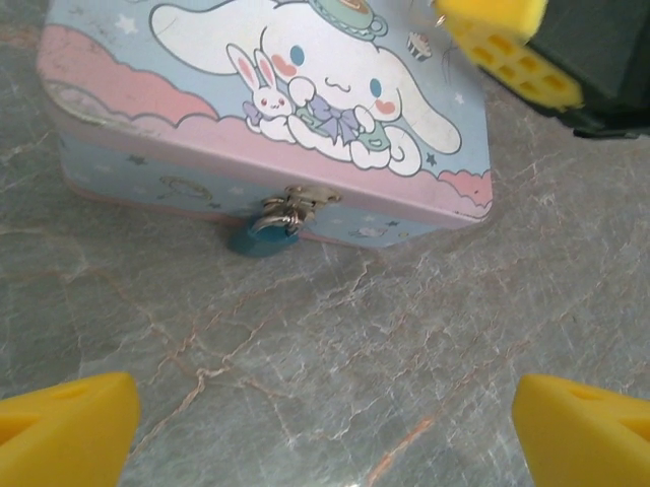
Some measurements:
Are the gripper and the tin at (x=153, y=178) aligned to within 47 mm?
No.
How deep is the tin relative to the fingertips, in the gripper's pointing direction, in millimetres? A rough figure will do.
66 mm.
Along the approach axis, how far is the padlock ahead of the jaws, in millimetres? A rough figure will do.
89 mm.
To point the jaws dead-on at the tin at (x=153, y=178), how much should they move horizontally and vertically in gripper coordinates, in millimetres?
Left 60 mm, up 32 mm.
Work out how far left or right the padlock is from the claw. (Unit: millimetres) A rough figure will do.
Left 28 mm.
